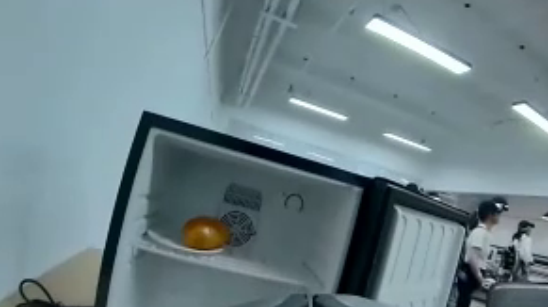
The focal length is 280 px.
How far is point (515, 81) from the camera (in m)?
3.414
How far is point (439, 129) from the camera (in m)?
4.985
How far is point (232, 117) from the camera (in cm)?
525.3
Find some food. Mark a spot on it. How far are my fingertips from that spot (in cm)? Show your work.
Where the fingertips would meet: pixel (320, 287), depth ≈ 11.0 cm
Food: pixel (204, 234), depth ≈ 48.5 cm
Forward = object depth − fingertip depth = 48.5 − 11.0 = 37.5 cm
Right of the fingertips ≈ -18.2 cm
Down from the fingertips ≈ 8.7 cm
Total distance = √(forward² + right² + down²) = √(37.5² + (-18.2)² + 8.7²) = 42.6 cm
